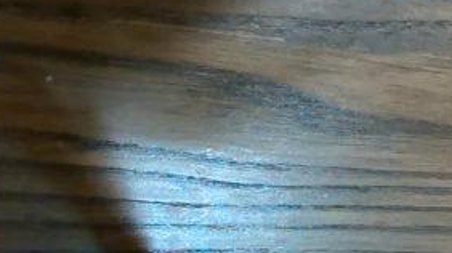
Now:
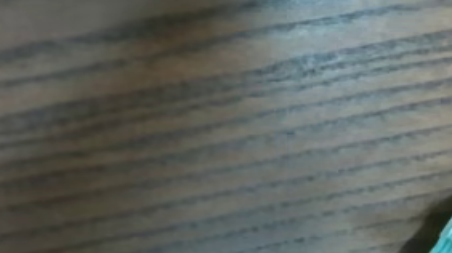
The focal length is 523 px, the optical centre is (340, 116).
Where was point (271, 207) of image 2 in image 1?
out of view
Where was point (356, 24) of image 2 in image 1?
out of view
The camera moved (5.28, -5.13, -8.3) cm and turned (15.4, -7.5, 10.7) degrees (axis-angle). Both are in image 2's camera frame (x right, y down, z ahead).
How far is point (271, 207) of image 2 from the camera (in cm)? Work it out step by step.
In image 1: out of view, so can't triangulate
Depth ≈ 16.5 cm
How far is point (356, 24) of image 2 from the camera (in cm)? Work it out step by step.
In image 1: out of view, so can't triangulate
Depth ≈ 16.0 cm
